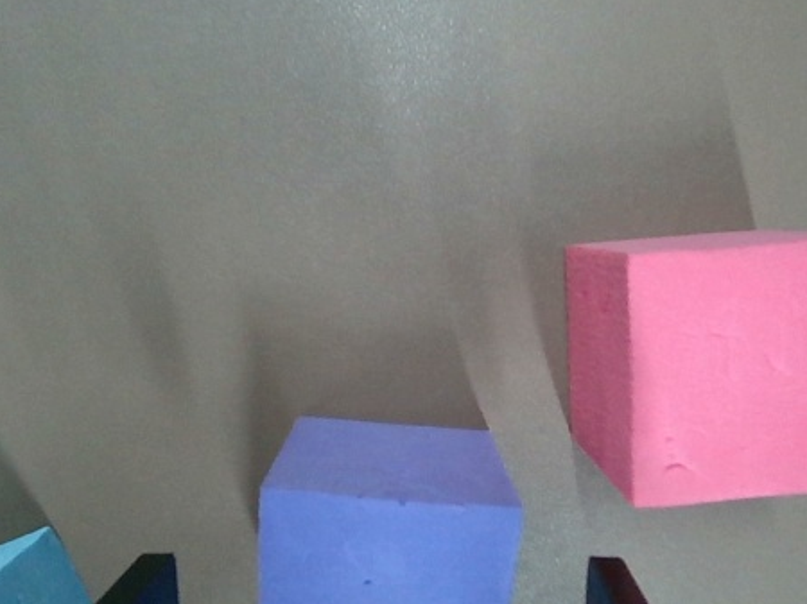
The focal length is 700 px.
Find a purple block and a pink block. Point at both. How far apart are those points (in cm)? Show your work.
Purple block: at (390, 522), depth ≈ 15.7 cm
Pink block: at (728, 352), depth ≈ 15.5 cm
Offset across the image ≈ 8.5 cm
Depth offset = 15.7 - 15.5 = 0.2 cm
Total distance = √(offset across the image² + depth offset²) = √(8.5² + 0.2²) = 8.5 cm
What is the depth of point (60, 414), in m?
0.213
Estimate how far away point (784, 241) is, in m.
0.155
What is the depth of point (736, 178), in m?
0.208
